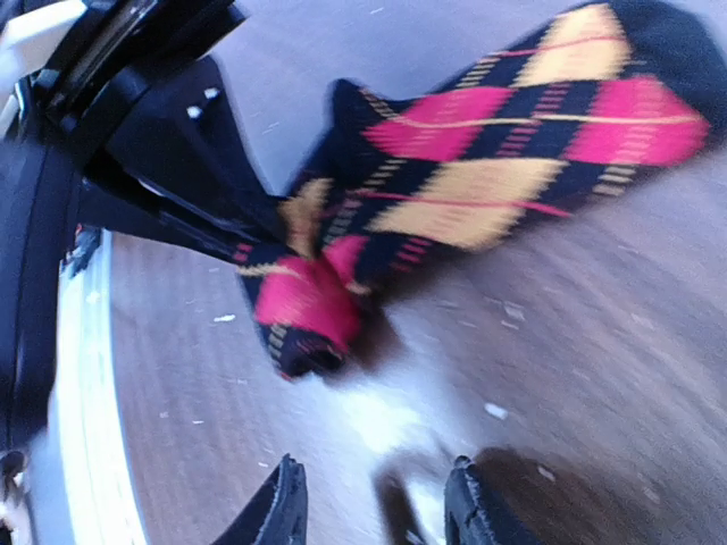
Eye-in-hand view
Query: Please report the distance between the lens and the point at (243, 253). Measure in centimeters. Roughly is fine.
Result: Maybe 13 centimeters.
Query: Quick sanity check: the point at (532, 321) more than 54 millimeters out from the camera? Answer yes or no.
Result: yes
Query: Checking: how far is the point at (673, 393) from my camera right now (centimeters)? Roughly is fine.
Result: 7 centimeters.
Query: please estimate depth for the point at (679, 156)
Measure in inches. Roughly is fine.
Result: About 3 inches.
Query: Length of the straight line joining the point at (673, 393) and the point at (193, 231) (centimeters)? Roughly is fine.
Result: About 15 centimeters, straight-line.
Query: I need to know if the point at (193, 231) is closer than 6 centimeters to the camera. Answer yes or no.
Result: no
